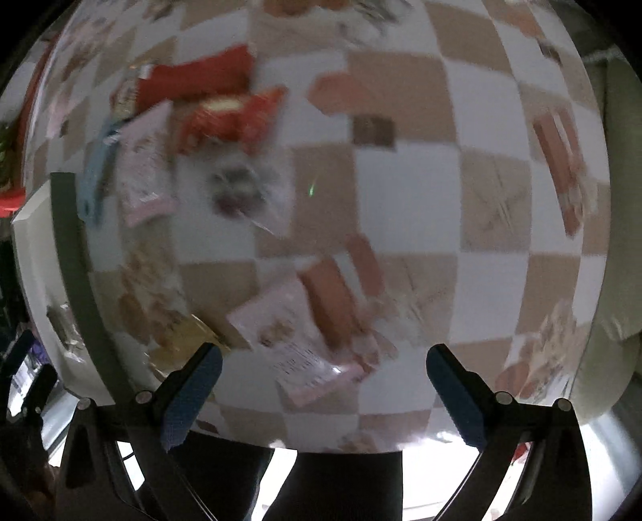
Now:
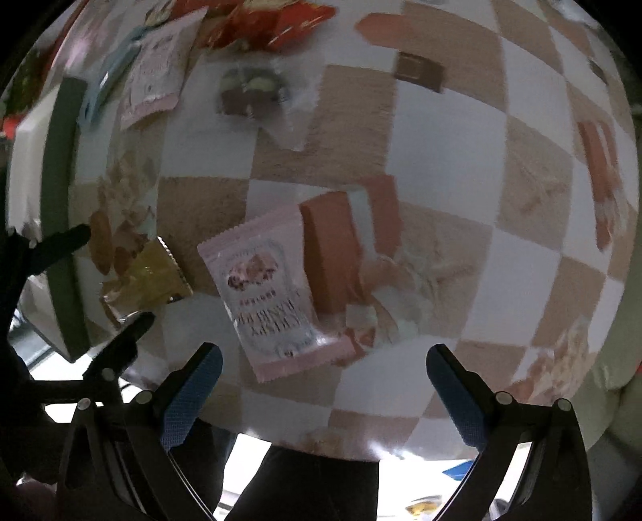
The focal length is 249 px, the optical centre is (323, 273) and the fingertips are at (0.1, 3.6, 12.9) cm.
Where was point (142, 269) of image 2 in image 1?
[182, 340]
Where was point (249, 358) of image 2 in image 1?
[287, 391]
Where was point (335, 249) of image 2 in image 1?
[334, 302]
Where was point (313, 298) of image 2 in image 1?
[326, 340]
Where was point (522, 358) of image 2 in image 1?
[510, 346]
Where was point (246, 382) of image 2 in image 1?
[287, 409]
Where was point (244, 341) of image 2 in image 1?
[280, 380]
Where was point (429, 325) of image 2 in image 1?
[420, 340]
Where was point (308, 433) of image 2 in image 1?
[344, 437]
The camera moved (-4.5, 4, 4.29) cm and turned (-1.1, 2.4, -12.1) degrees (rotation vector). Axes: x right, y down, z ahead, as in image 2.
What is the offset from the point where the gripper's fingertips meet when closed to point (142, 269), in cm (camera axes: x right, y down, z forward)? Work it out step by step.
In image 1: (182, 340)
Lens distortion: too large to triangulate
Depth by eye ≈ 12.3 cm
Right of the camera ≈ -11.1 cm
Down from the camera ≈ -0.2 cm
Offset = (right, down, depth) - fingertips = (-11.1, -0.2, 12.3) - (0.1, 3.6, 12.9) = (-11.2, -3.8, -0.6) cm
If I closed now, would that point be between the fingertips? no
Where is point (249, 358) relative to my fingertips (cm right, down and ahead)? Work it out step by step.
In image 1: (287, 391)
Lens distortion: too large to triangulate
Depth by eye ≈ 13.9 cm
Right of the camera ≈ -4.4 cm
Down from the camera ≈ 5.1 cm
Offset = (right, down, depth) - fingertips = (-4.4, 5.1, 13.9) - (0.1, 3.6, 12.9) = (-4.5, 1.5, 1.0) cm
If I closed now, would that point be between the fingertips? maybe
